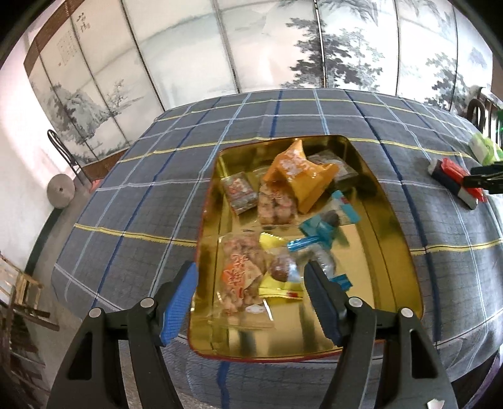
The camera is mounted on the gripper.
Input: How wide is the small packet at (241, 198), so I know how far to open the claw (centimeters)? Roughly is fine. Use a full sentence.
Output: The span of the small packet at (241, 198) from edge to edge is 3 cm.
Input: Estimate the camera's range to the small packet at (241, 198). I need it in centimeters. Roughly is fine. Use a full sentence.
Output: Looking through the camera, the small packet at (241, 198) is about 22 cm away.
